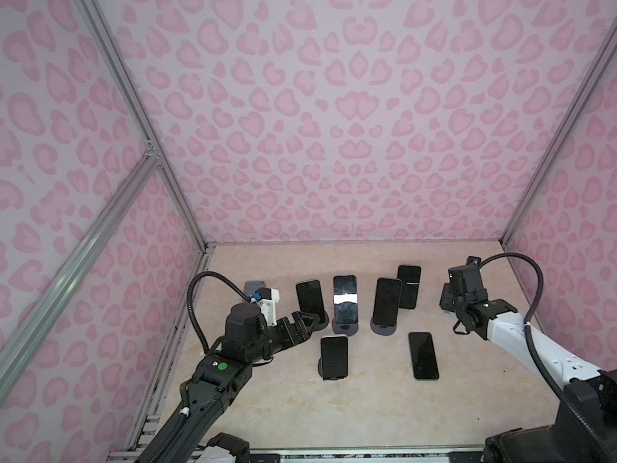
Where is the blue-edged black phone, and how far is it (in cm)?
(388, 293), 92.0 cm
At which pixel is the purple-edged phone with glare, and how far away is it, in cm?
(345, 297), 94.1 cm
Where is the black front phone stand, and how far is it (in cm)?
(323, 378), 86.1 cm
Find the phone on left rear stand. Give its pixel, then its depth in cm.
(310, 295), 91.3 cm
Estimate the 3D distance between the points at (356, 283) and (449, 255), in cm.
46.7
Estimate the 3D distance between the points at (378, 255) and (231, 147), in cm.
62.0
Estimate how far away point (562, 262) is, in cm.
97.9
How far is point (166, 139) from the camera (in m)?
0.937
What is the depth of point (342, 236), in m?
1.239
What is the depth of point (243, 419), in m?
0.827
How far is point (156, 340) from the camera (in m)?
0.982
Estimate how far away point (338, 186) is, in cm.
107.6
